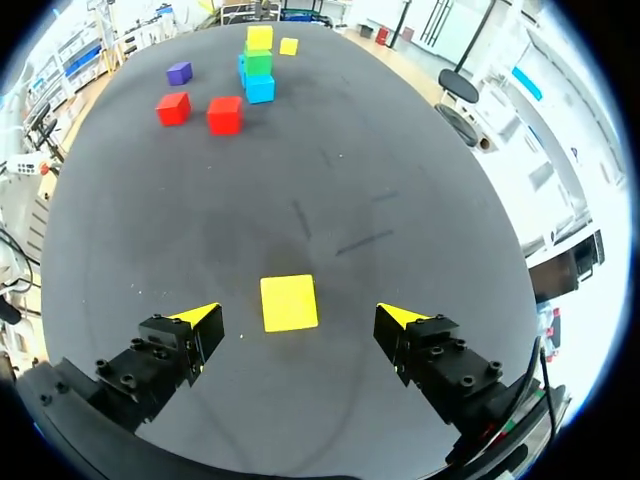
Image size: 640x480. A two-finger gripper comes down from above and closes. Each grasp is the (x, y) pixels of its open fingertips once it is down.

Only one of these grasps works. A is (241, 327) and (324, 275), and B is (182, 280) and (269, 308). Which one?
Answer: A

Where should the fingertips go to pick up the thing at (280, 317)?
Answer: [[246, 305], [325, 303]]

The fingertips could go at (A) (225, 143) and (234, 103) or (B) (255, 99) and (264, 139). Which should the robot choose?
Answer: A

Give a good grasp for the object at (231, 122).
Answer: [[203, 123], [251, 120]]

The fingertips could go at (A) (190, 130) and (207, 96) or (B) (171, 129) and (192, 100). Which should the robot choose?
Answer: B

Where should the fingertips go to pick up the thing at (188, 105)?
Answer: [[156, 130], [194, 100]]

